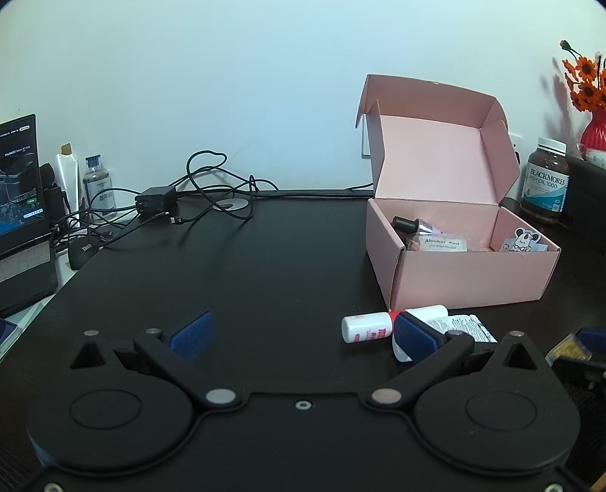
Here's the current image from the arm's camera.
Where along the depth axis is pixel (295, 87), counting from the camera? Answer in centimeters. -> 47.2 centimeters
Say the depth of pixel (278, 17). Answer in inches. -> 16.0 inches
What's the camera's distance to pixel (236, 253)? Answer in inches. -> 12.1 inches
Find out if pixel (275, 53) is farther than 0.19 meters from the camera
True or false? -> true
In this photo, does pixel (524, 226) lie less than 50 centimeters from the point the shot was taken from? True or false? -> true
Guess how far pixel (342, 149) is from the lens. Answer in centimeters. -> 52.4 centimeters
